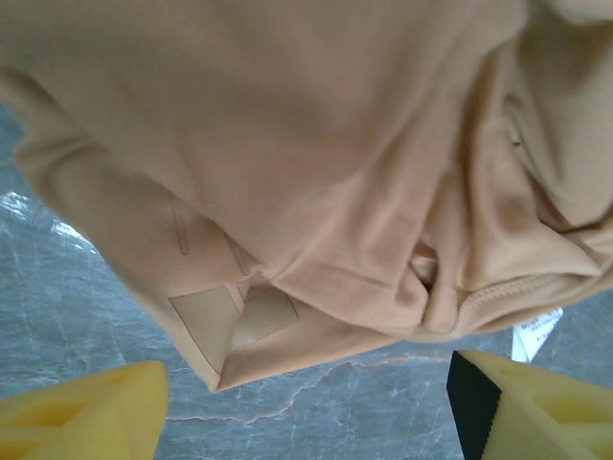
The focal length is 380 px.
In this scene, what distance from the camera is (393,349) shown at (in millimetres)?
194

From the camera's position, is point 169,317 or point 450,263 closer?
point 169,317

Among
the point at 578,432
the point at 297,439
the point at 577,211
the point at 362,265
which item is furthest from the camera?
the point at 297,439

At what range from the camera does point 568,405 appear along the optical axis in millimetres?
66

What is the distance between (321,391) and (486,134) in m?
0.143

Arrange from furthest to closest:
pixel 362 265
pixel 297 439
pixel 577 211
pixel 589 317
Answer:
pixel 589 317 → pixel 297 439 → pixel 577 211 → pixel 362 265

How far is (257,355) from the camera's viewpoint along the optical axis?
0.506 ft

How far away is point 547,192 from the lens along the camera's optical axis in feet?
0.495

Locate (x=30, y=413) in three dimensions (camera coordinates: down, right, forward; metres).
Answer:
(0.032, -0.047, 0.064)

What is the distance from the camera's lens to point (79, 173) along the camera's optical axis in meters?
0.107

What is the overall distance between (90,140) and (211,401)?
0.128m

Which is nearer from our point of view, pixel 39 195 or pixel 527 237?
pixel 39 195

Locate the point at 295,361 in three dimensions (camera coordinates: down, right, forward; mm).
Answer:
(55, -3, 157)

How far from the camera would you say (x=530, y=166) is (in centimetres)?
14.8

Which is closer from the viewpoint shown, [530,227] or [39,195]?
[39,195]

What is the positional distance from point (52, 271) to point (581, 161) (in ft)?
0.653

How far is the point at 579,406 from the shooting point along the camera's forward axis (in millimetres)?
66

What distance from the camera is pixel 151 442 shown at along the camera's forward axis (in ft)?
0.272

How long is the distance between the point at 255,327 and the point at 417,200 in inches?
3.21

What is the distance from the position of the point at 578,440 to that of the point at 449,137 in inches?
3.89

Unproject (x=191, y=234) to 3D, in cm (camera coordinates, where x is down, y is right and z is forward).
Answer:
(0.1, -3.2, 11.0)

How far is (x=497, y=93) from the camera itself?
0.126 meters

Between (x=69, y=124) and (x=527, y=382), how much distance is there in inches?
4.95
